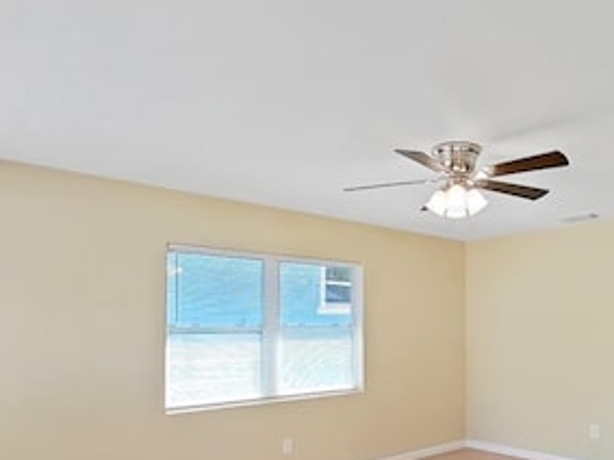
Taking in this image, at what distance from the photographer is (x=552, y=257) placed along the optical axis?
521cm

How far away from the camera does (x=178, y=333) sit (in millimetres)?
4209

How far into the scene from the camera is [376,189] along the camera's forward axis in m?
4.09

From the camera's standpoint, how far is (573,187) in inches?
149

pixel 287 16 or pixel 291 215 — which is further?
pixel 291 215

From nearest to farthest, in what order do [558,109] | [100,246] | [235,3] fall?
[235,3] → [558,109] → [100,246]

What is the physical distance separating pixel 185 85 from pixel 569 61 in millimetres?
1546

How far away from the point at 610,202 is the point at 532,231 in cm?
125

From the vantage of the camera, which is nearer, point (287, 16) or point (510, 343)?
point (287, 16)

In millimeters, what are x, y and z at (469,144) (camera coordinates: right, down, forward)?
(875, -434, 2964)

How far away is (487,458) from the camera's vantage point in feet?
16.8

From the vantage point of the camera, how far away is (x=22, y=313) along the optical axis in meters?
3.61

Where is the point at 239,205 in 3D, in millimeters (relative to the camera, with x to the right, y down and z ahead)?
(-465, -147, 4589)

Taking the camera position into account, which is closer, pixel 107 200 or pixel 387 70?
pixel 387 70

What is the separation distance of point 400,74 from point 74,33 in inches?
45.4

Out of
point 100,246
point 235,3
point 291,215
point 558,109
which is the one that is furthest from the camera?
point 291,215

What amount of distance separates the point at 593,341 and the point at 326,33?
4023mm

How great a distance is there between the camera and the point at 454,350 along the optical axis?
19.1 ft

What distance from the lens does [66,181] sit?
3900 millimetres

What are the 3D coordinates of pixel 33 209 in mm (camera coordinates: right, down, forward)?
(-1561, -68, 3756)

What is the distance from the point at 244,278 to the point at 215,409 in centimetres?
103

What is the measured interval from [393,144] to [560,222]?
2652mm

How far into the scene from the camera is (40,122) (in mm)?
3136
